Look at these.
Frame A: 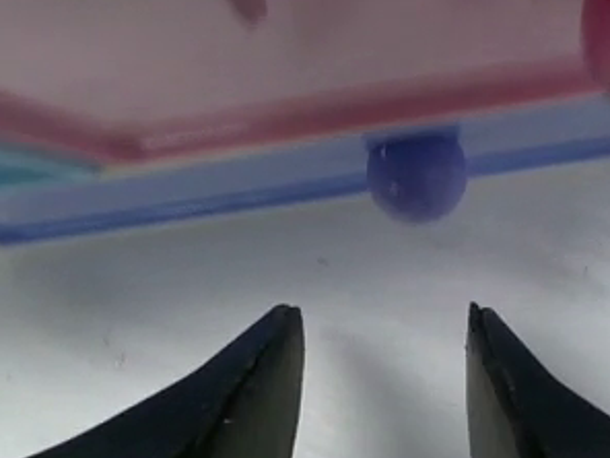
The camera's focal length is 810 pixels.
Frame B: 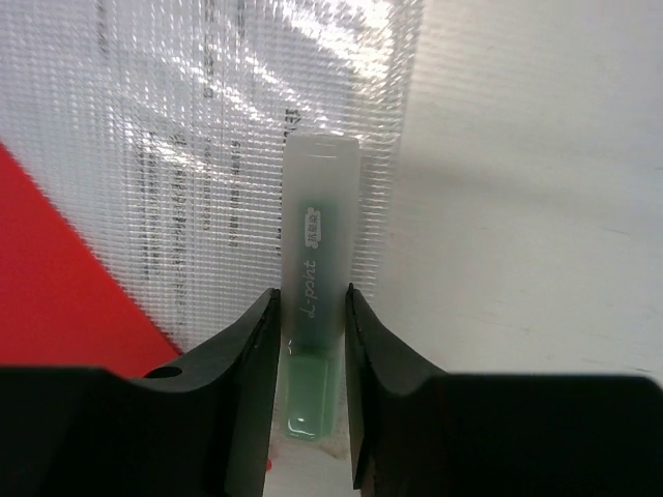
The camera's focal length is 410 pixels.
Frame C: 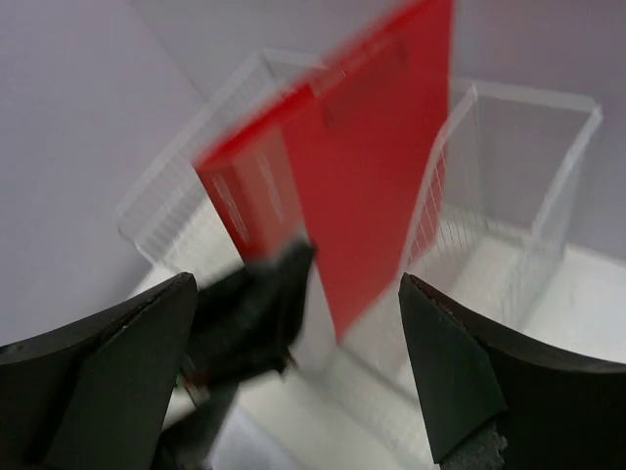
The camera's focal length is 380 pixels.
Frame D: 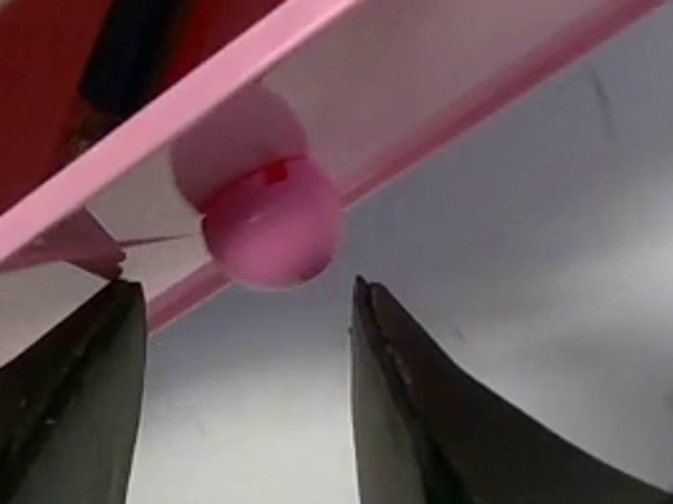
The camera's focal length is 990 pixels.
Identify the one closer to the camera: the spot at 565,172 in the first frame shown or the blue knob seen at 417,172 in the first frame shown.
the blue knob seen at 417,172 in the first frame shown

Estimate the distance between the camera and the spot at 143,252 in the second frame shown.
about 6.9 inches

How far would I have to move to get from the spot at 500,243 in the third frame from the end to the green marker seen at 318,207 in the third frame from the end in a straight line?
about 3.6 inches

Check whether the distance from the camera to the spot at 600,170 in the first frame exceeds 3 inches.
yes

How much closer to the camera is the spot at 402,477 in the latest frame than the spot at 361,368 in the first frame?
4.2 inches

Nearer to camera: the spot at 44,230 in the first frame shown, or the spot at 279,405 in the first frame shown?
the spot at 279,405 in the first frame shown

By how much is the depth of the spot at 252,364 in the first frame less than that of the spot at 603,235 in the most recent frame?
4.7 inches

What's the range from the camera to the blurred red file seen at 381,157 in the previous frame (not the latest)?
about 12.7 inches

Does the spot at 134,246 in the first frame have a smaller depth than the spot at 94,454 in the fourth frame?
no

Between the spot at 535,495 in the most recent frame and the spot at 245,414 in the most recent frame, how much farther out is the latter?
about 7.9 inches

